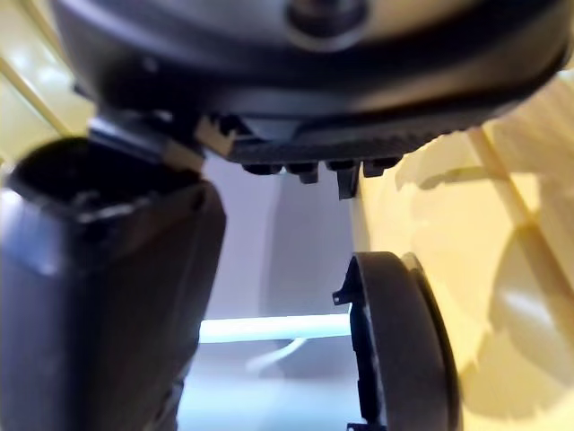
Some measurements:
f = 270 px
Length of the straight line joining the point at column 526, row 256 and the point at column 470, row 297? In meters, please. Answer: That's roughly 0.044 m.
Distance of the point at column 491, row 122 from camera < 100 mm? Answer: no
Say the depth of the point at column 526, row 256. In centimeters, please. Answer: About 10.2 cm from the camera.
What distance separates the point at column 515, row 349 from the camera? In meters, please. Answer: Its depth is about 0.107 m.
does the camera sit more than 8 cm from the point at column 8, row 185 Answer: no
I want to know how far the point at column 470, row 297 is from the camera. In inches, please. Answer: Maybe 5.4 in.
